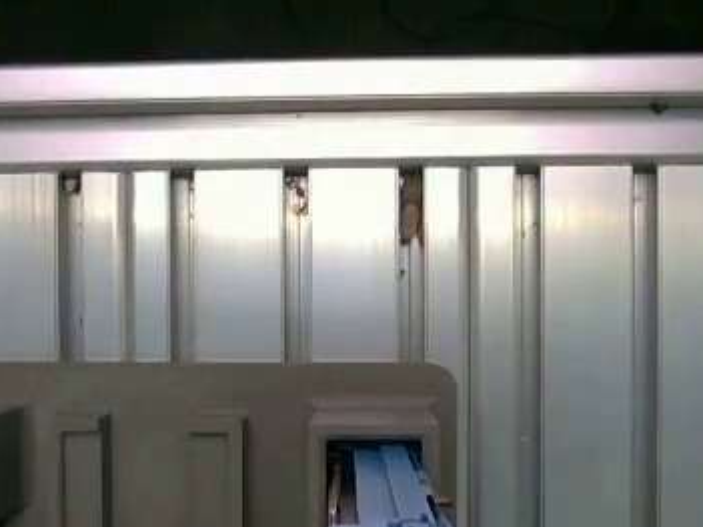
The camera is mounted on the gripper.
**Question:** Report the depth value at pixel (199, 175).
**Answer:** 27.9 centimeters

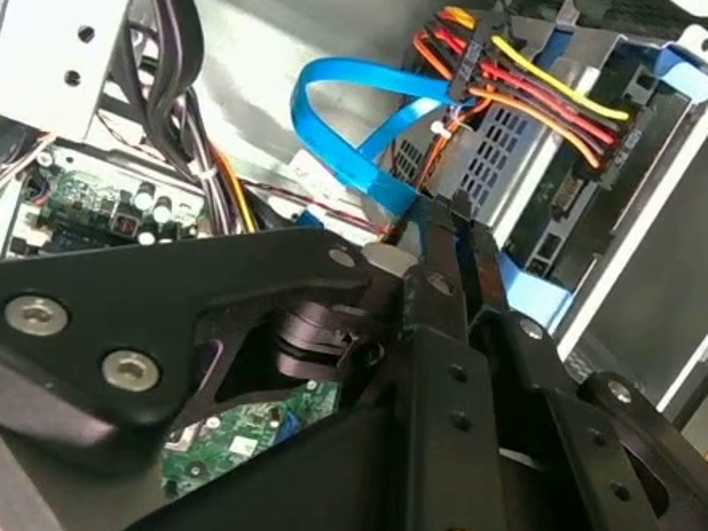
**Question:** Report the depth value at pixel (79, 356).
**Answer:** 7.2 centimeters

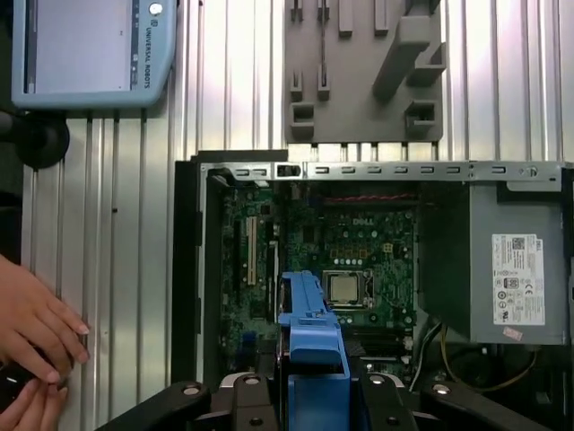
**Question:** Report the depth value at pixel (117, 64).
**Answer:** 46.7 centimeters

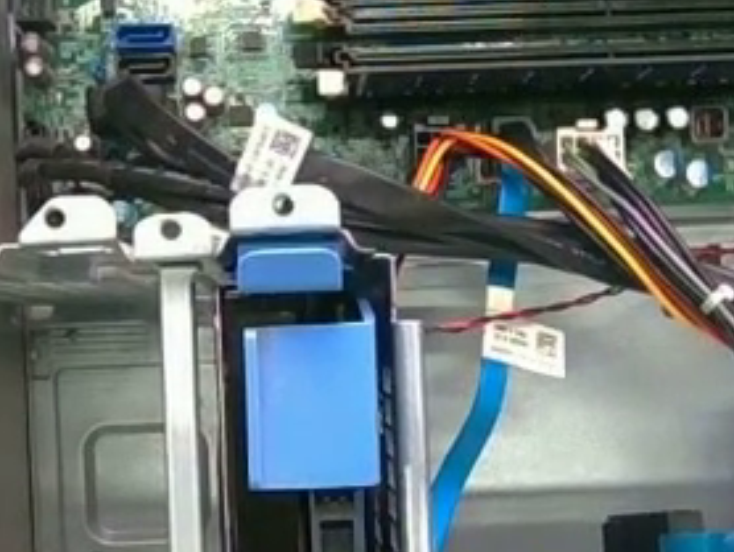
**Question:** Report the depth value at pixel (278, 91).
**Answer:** 30.9 centimeters

